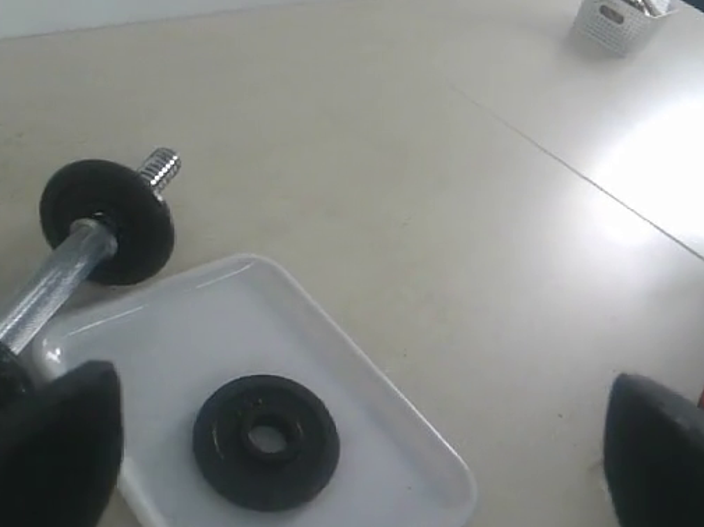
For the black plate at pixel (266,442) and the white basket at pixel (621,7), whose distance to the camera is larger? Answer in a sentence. As for the black plate at pixel (266,442) and the white basket at pixel (621,7), the farther away is the white basket.
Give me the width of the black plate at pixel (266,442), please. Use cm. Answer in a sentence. A gripper closing on the black plate at pixel (266,442) needs an opening of about 9.1 cm.
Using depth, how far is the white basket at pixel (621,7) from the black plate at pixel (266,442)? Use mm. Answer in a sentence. Measured point to point, the white basket at pixel (621,7) and the black plate at pixel (266,442) are 1082 mm apart.
